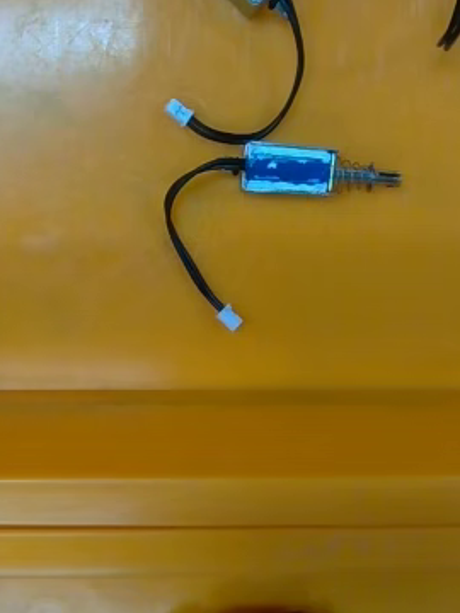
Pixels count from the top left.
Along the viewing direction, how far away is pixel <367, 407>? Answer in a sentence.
It's about 23.5 cm away.
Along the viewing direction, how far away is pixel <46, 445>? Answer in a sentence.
It's about 20.1 cm away.
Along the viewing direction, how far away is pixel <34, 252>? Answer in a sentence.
It's about 23.2 cm away.
